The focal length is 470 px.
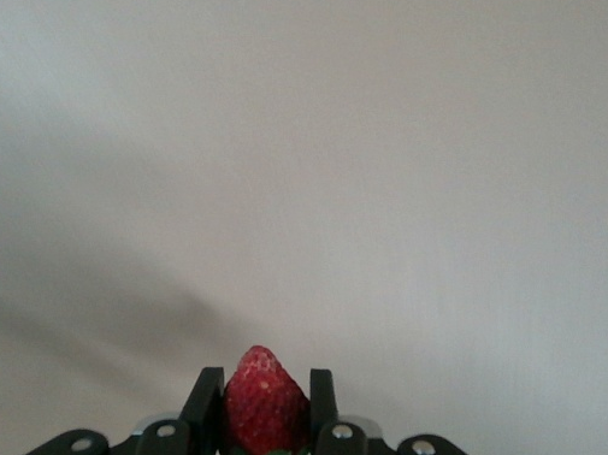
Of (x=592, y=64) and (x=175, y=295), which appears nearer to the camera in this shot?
(x=175, y=295)

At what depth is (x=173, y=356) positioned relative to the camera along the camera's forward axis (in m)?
0.212

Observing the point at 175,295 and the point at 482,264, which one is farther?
the point at 482,264

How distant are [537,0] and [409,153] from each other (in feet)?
0.341

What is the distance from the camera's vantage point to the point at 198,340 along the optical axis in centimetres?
21.4

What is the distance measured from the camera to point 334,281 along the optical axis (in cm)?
22.4

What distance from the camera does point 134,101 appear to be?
0.209 meters

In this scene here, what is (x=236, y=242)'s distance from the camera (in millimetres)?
216

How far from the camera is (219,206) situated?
21.5 cm

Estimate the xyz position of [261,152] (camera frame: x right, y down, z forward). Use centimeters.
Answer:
(-2.0, -3.5, 21.8)

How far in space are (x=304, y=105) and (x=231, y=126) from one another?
35 mm

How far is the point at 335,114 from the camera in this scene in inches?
8.77

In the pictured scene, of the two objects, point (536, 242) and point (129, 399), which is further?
point (536, 242)

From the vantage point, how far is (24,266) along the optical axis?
20.2cm

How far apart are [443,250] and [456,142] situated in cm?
5.4

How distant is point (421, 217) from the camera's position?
0.230m

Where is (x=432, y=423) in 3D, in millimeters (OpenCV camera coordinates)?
(65, 98, 232)

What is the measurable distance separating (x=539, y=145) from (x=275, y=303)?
156 mm

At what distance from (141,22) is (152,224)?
0.091 m

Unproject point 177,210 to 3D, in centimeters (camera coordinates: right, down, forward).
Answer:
(-5.8, -0.8, 21.2)

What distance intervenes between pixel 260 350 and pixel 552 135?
189 millimetres
